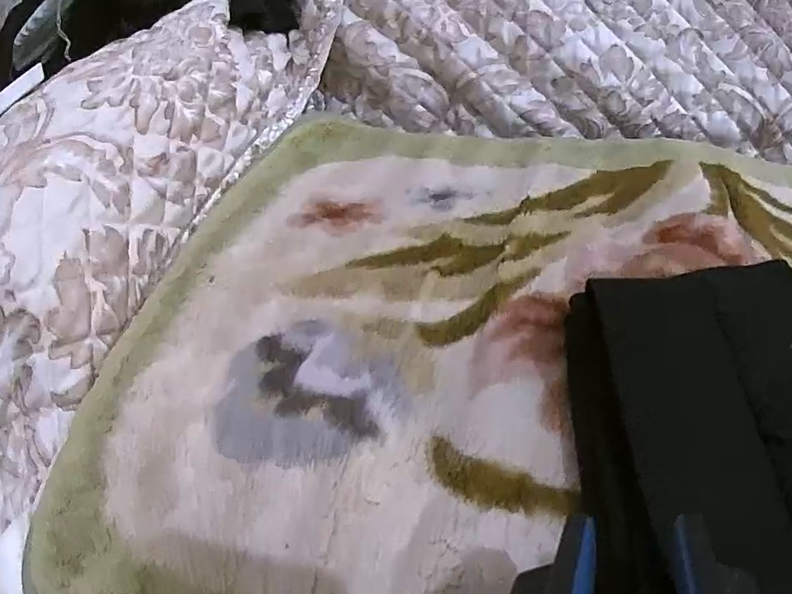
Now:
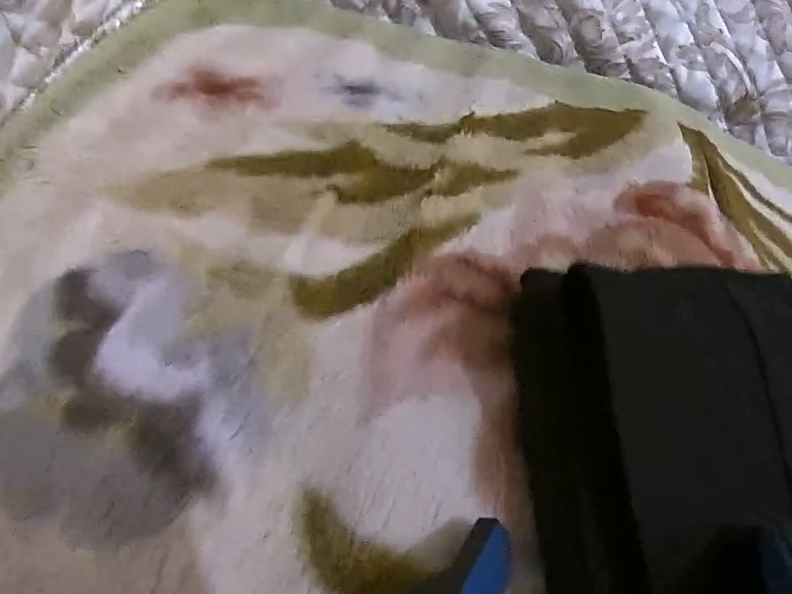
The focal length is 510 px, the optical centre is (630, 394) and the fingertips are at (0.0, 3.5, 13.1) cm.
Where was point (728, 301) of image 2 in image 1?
[704, 286]
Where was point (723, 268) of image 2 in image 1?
[726, 266]
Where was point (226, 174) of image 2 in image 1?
[360, 269]
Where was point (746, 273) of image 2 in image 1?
[743, 266]
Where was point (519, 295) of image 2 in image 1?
[568, 313]
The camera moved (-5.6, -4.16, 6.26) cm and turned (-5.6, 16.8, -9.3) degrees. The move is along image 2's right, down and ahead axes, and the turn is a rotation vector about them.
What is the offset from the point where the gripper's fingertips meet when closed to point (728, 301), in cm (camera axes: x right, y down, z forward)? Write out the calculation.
Same point in image 1: (704, 286)
Lens distortion: small
Corrected for the turn = (704, 286) rotated by (5.6, -16.8, 9.3) degrees = (575, 235)
Parallax in x = 575 − 728 = -153 px
Pixels from centre = 575 − 630 = -55 px
Depth = (focal length × move right − pixels from centre × move ahead) / parallax = (510 × (-5.6) − (-55) × 6.26) / (-153) = (-2856 − (-344.3)) / (-153) = -2511.7 / (-153) = 16.4 cm
Right of the camera ≈ 3.3 cm
Down from the camera ≈ -3.1 cm
From the fingertips = (right, down, depth) − fingertips = (3.3, -3.1, 16.4) − (0.0, 3.5, 13.1) = (3.3, -6.6, 3.3) cm
Between the fingers? no
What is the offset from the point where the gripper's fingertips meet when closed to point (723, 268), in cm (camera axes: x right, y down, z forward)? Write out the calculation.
Same point in image 1: (726, 266)
Lens distortion: small
Corrected for the turn = (726, 266) rotated by (5.6, -16.8, 9.3) degrees = (600, 220)
Parallax in x = 600 − 723 = -123 px
Pixels from centre = 600 − 630 = -30 px
Depth = (focal length × move right − pixels from centre × move ahead) / parallax = (510 × (-5.6) − (-30) × 6.26) / (-123) = (-2856 − (-187.8)) / (-123) = -2668.2 / (-123) = 21.7 cm
Right of the camera ≈ 4.1 cm
Down from the camera ≈ -5.6 cm
From the fingertips = (right, down, depth) − fingertips = (4.1, -5.6, 21.7) − (0.0, 3.5, 13.1) = (4.1, -9.1, 8.6) cm
Between the fingers? no
